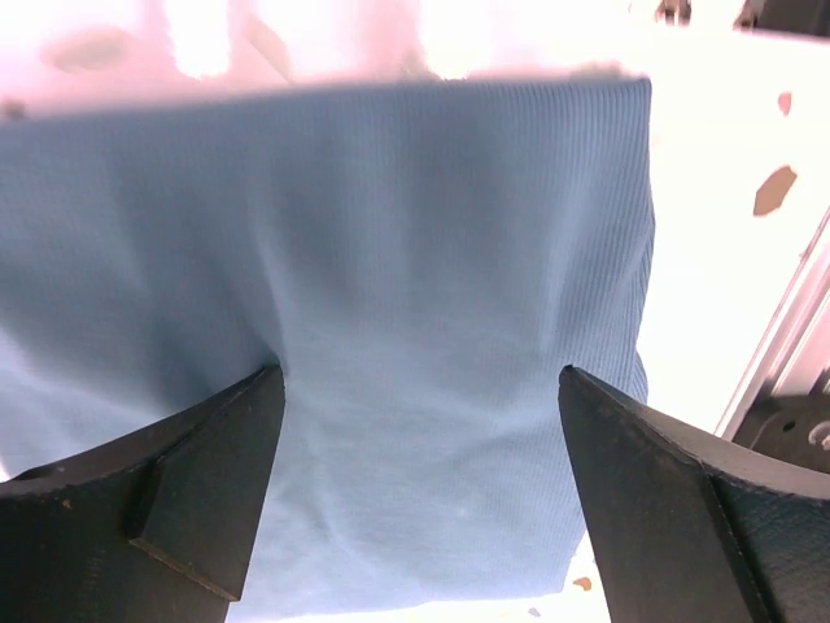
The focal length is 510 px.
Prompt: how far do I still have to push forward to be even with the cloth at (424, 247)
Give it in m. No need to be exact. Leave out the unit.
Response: 0.03

